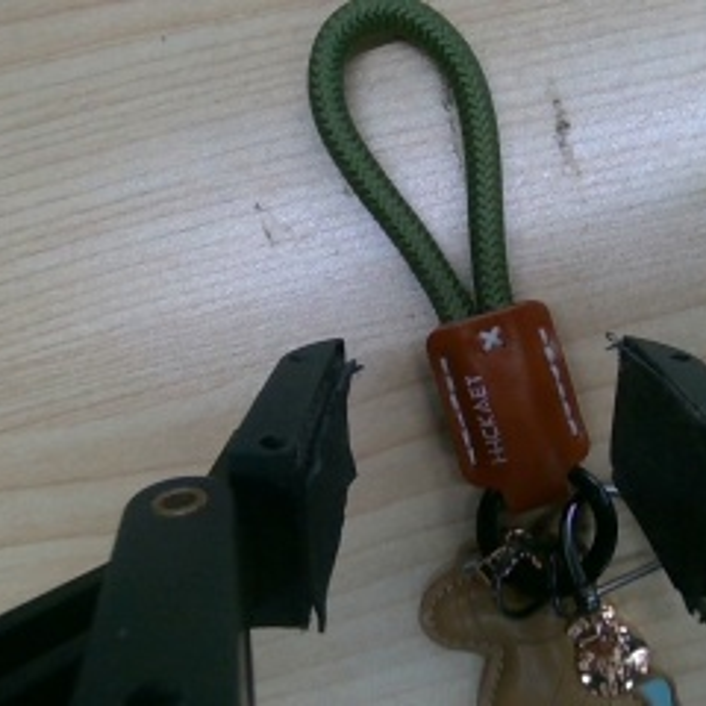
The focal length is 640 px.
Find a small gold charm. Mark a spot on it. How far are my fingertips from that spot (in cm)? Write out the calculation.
Where the fingertips would meet: pixel (469, 395), depth ~ 11.4 cm
Small gold charm: pixel (610, 651), depth ~ 13.0 cm
Ahead = object depth - fingertip depth = 13.0 - 11.4 = 1.6 cm
Right of the fingertips ~ 3.0 cm
Down from the fingertips ~ 5.4 cm
Total distance = sqrt(ahead**2 + right**2 + down**2) = sqrt(1.6**2 + 3.0**2 + 5.4**2) = 6.4 cm
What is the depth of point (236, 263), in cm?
13.3
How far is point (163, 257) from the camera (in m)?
0.134
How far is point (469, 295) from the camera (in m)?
0.129
